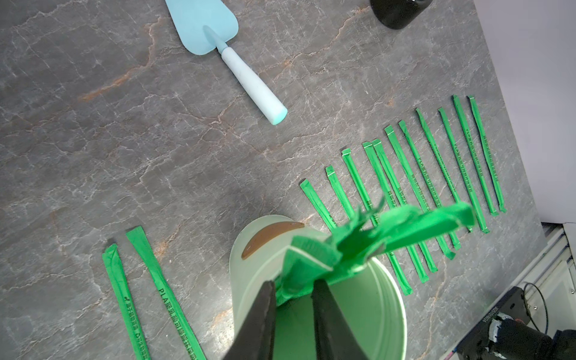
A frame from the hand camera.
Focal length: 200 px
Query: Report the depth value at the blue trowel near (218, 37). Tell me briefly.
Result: The camera sees the blue trowel near (218, 37) at a depth of 0.249 m.
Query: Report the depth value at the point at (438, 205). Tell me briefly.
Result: The camera sees the point at (438, 205) at a depth of 0.351 m.
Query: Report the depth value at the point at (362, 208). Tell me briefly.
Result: The camera sees the point at (362, 208) at a depth of 0.307 m.
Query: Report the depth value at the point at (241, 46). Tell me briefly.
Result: The camera sees the point at (241, 46) at a depth of 0.266 m.
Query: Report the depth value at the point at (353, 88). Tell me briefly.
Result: The camera sees the point at (353, 88) at a depth of 0.317 m.
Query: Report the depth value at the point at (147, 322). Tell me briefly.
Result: The camera sees the point at (147, 322) at a depth of 0.215 m.
